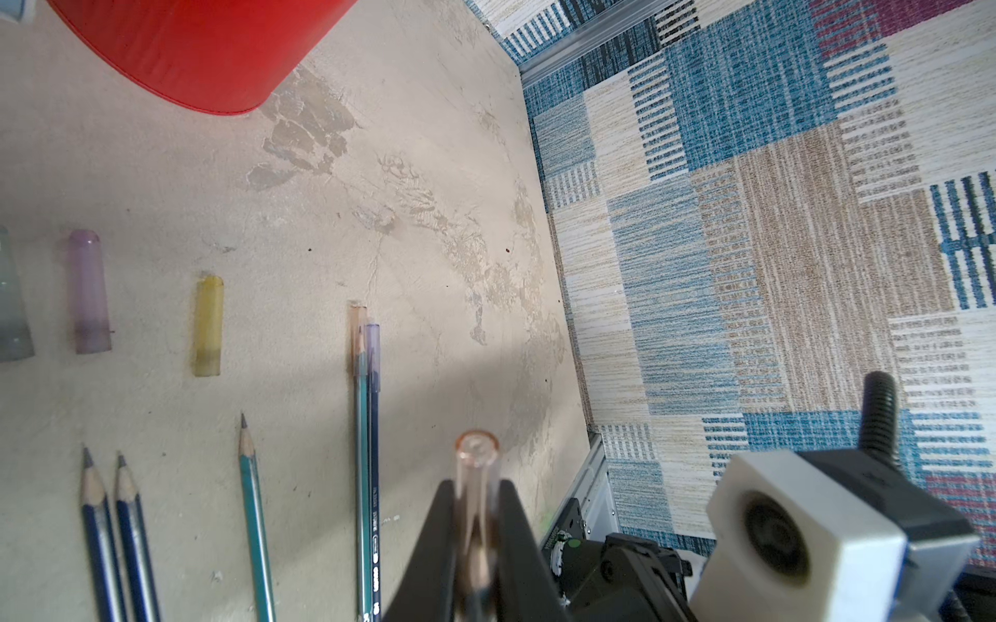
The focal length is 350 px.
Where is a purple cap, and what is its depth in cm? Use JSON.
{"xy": [89, 291], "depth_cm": 14.4}
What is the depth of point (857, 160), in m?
0.491
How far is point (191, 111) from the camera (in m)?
0.190
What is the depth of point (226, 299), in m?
0.188
